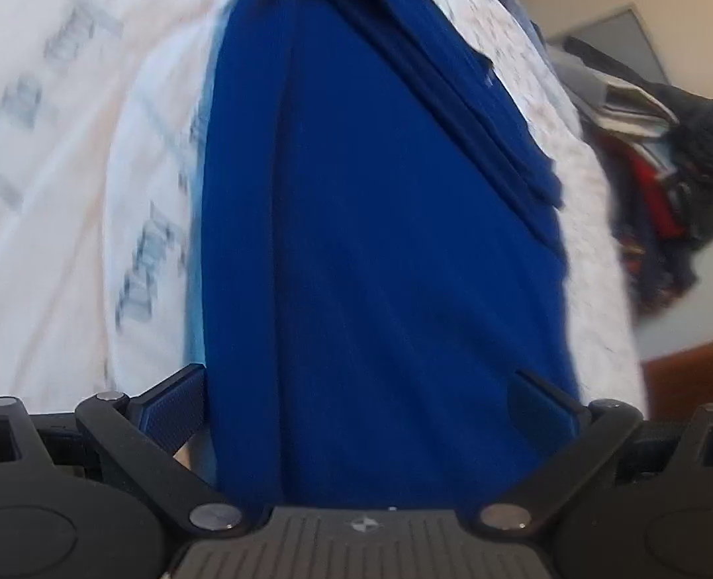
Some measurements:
Input: Can you tell me whether point <89, 446> or point <259, 368> is closer to the camera?
Output: Point <89, 446>
Input: What's the depth of point <657, 13> in this frame?
Output: 193.9 cm
Input: Who's farther from the camera here, point <312, 194> or point <635, 57>?
Output: Point <635, 57>
Input: In the actual world, point <89, 446> is how far from point <635, 57>?
Output: 272.5 cm
Input: So how far away from us is point <159, 169> in this picture?
Output: 15.9 cm
Input: how far away is point <283, 114> from the camera in this shot
Output: 21.4 cm
Input: If you measured straight from point <312, 194> to point <283, 114> with a ruler, what would you get?
Output: 3.9 cm
